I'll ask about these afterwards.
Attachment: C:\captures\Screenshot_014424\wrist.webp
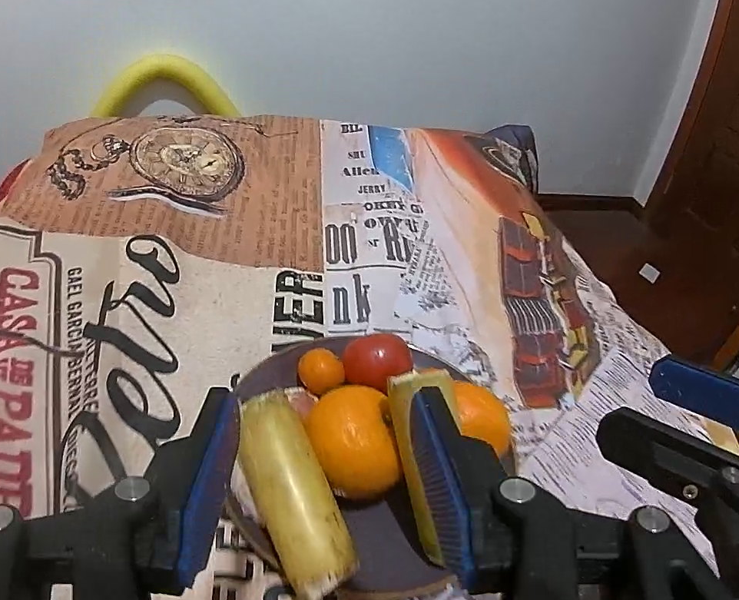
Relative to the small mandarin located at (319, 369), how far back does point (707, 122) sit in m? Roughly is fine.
That's about 1.25 m.
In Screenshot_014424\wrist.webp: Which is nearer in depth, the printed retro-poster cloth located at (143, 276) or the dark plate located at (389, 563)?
Going with the dark plate.
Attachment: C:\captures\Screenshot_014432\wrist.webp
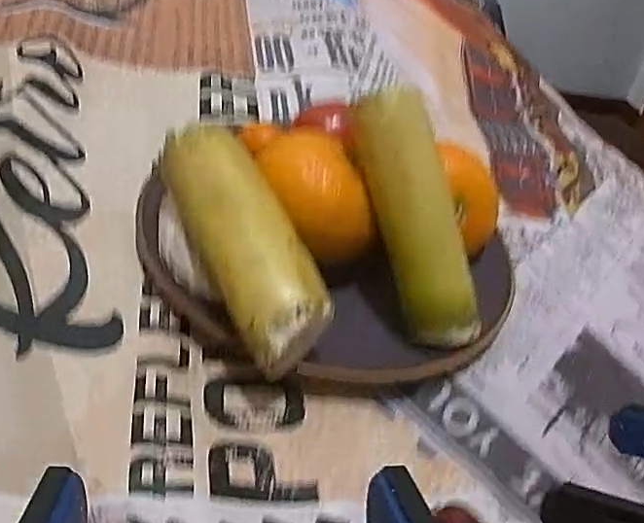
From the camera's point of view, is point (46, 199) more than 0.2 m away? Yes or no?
Yes
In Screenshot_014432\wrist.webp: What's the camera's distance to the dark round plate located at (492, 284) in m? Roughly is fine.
Approximately 0.30 m.
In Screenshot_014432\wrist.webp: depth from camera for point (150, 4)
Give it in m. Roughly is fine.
0.48 m from the camera.
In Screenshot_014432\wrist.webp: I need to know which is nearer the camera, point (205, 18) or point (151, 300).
Point (151, 300) is closest.
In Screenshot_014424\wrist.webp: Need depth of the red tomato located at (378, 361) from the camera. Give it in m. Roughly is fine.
About 0.30 m from the camera.
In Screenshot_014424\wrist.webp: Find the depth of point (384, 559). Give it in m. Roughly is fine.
0.24 m.
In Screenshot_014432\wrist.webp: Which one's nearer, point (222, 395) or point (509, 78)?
That would be point (222, 395).
